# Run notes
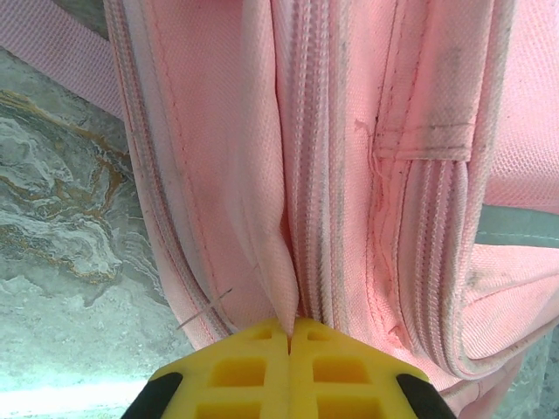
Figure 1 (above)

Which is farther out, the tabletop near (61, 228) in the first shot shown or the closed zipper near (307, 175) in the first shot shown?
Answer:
tabletop
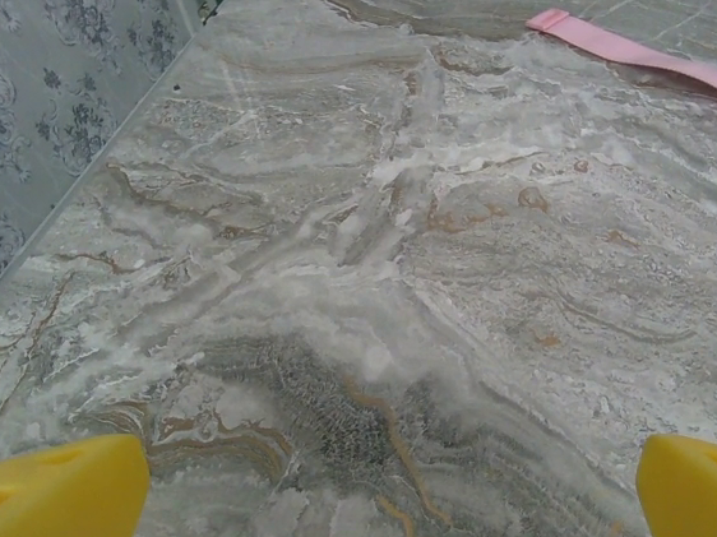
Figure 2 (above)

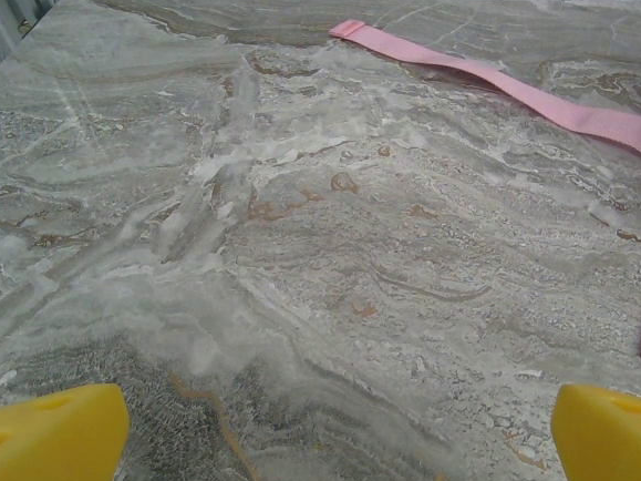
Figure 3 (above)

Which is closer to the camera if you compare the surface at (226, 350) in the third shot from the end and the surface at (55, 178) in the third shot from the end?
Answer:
surface at (226, 350) in the third shot from the end
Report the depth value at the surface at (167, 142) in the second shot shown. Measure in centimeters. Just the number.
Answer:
29.3
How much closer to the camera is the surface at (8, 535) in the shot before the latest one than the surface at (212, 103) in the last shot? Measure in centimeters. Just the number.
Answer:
20.7
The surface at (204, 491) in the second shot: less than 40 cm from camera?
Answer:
Yes.
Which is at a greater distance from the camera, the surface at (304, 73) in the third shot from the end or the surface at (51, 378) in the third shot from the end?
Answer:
surface at (51, 378) in the third shot from the end
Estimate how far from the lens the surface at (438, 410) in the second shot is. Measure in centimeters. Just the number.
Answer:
17.8
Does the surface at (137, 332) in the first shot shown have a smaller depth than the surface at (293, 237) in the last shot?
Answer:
Yes.
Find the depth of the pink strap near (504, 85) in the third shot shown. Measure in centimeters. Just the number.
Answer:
27.4
